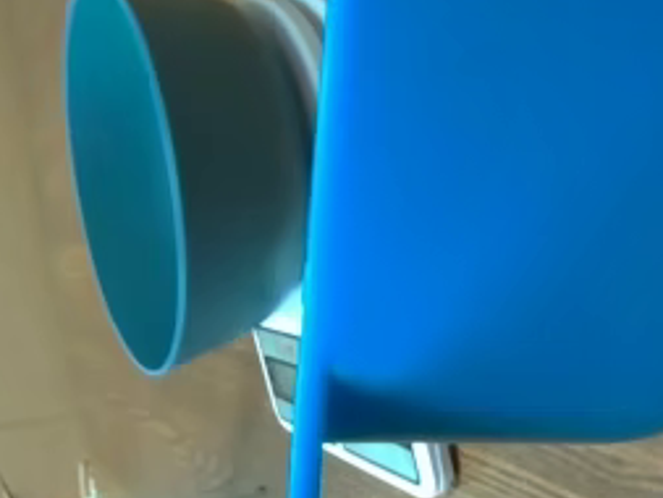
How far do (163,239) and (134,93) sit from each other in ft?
0.242

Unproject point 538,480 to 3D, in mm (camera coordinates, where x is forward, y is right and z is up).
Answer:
(302, 74, -83)

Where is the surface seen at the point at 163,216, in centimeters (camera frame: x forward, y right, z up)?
(43.4, -8.6, 1.6)

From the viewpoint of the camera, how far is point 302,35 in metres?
0.332

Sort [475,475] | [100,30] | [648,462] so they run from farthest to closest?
[100,30], [475,475], [648,462]

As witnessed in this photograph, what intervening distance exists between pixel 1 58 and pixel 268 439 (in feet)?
2.370

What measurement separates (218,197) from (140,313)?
13.1 centimetres

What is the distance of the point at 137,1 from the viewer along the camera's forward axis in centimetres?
30.2

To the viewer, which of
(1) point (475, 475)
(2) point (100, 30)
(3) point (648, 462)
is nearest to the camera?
(3) point (648, 462)

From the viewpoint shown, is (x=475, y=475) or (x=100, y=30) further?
(x=100, y=30)

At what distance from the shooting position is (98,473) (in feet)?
3.532

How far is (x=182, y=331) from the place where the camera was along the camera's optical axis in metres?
0.309

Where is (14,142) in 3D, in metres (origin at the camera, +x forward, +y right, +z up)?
(1.063, -0.398, 0.133)

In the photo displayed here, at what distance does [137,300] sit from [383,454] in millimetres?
140

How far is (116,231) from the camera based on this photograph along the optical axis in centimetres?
42.7

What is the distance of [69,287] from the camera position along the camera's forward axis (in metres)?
1.057

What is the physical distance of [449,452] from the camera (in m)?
0.343

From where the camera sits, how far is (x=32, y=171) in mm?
1076

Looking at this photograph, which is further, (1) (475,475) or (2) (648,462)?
(1) (475,475)

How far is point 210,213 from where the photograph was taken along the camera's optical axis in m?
0.292

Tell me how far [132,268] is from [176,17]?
0.155 meters

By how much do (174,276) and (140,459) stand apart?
48.9cm
